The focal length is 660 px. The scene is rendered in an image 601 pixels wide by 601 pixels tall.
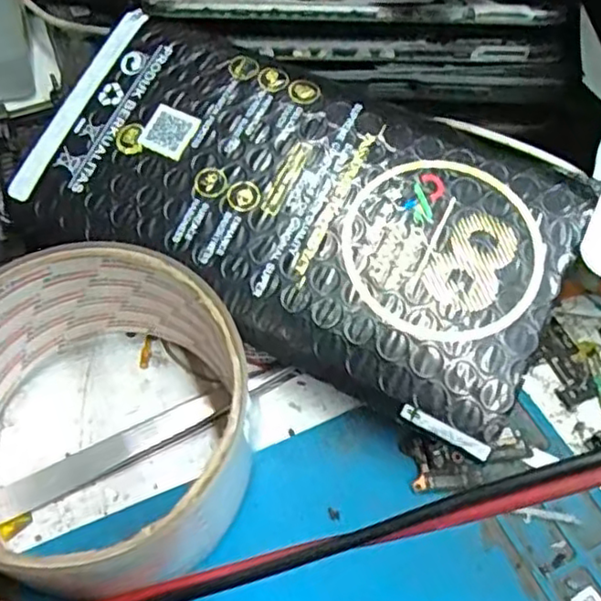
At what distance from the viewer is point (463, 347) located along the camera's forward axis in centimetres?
19.0

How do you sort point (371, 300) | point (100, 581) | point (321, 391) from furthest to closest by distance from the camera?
point (321, 391) > point (371, 300) > point (100, 581)

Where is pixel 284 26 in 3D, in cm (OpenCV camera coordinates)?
(-0.6, -9.8, 23.1)

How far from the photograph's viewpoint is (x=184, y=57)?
0.219m

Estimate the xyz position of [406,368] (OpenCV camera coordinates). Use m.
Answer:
(0.029, 0.018, 0.189)

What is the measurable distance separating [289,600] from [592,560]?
8.5 centimetres

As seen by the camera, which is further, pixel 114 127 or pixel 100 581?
pixel 114 127

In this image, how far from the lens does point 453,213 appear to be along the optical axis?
19.8 cm

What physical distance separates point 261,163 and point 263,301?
0.145ft

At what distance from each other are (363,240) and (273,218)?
0.090ft

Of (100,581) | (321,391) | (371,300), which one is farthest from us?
(321,391)

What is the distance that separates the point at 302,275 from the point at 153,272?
0.044m

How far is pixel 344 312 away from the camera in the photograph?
192mm

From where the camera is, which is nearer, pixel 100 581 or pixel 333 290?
pixel 100 581

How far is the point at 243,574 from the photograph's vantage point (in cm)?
16.0

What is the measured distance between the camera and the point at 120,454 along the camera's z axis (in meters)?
0.199

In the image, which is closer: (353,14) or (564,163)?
(564,163)

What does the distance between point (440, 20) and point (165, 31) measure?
0.317 ft

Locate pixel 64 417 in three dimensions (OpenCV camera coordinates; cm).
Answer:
(-7.5, 3.7, 20.9)

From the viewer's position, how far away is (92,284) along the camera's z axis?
0.191 m

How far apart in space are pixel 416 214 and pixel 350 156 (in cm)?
2.8

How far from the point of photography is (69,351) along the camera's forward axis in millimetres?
222

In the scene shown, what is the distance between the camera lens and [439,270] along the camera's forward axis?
19.4 centimetres
